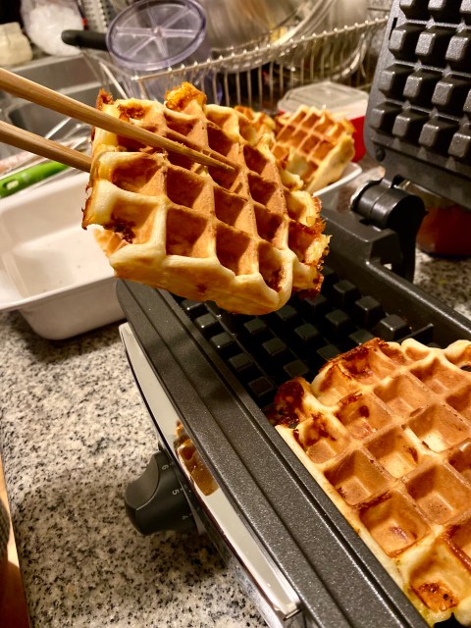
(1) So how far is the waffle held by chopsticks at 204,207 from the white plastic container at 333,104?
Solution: It's about 0.316 m.
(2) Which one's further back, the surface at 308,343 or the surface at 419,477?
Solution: I think the surface at 308,343.
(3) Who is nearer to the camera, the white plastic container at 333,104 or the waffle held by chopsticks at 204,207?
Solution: Closer: the waffle held by chopsticks
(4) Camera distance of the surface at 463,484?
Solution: The depth is 0.316 m.
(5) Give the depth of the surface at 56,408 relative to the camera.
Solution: Depth: 0.451 m.
